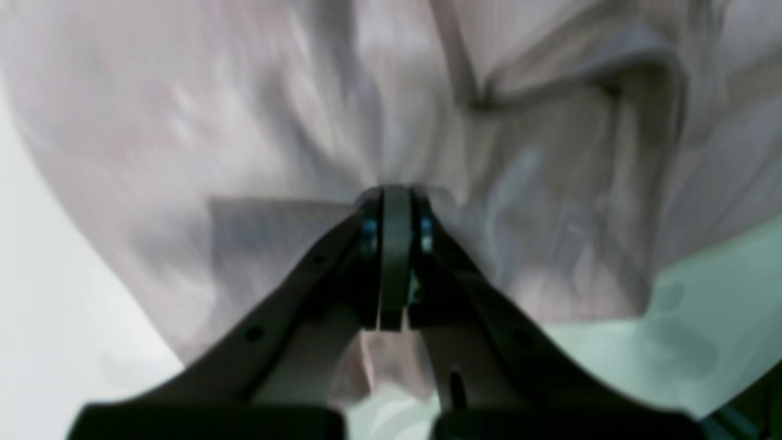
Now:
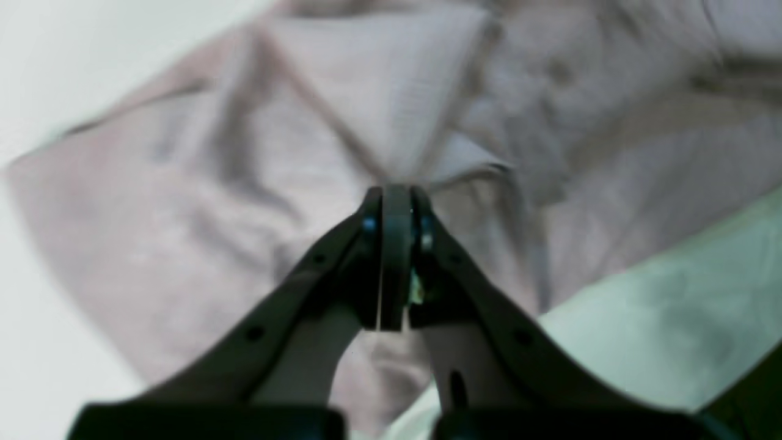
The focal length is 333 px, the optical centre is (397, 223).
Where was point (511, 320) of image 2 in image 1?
on the gripper
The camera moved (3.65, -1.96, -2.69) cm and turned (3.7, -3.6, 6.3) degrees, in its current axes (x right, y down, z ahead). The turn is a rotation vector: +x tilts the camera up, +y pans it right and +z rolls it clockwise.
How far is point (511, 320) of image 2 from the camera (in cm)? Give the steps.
Match in image 1: it moves with the camera, so can't triangulate
Estimated depth ~ 6.8 cm
